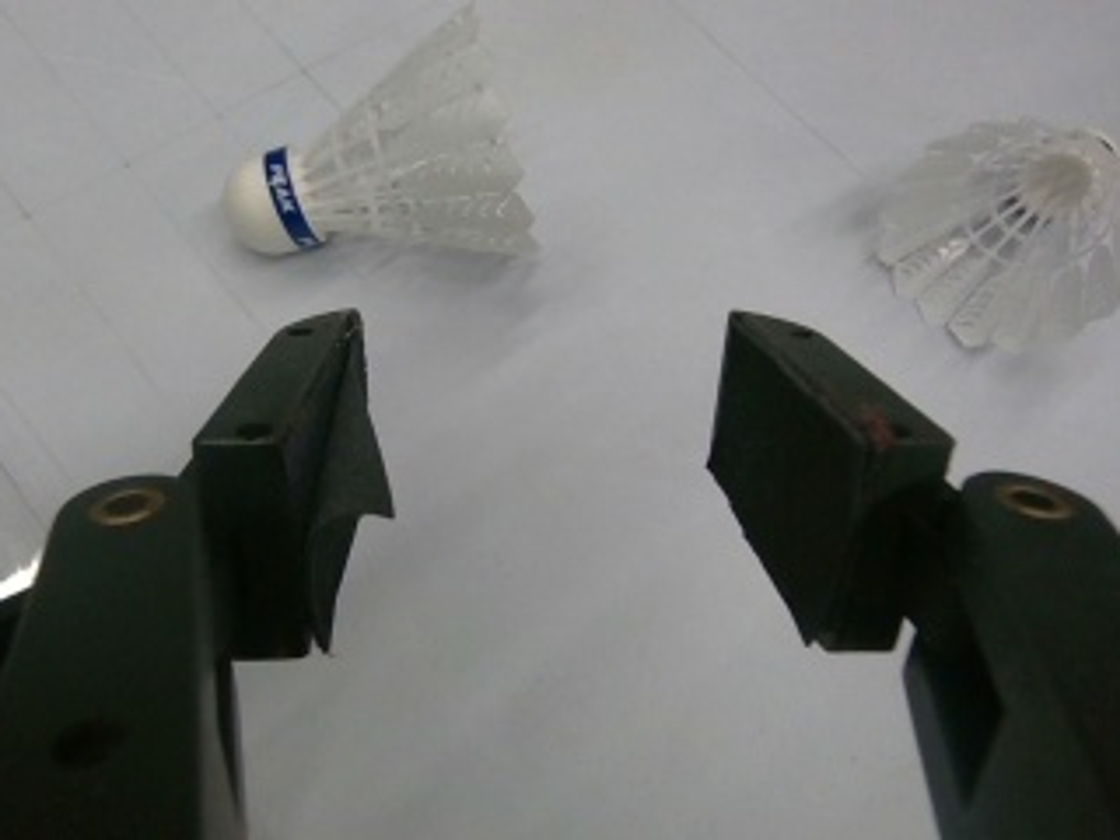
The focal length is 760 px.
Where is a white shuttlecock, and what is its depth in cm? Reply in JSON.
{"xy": [1016, 218], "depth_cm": 24.0}
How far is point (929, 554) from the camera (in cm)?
7.7
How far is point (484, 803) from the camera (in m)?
0.17
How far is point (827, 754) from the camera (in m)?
0.18
